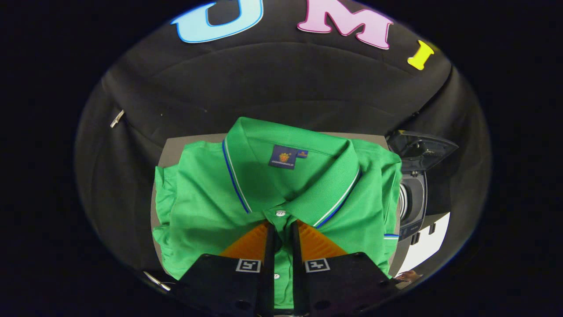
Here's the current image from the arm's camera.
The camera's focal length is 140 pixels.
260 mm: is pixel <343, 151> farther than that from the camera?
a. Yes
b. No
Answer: b.
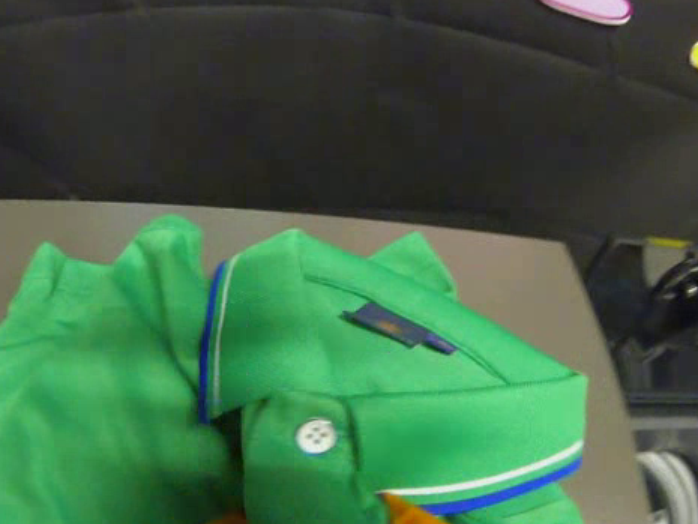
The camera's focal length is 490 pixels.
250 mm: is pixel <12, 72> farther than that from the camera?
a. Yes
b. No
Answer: a.
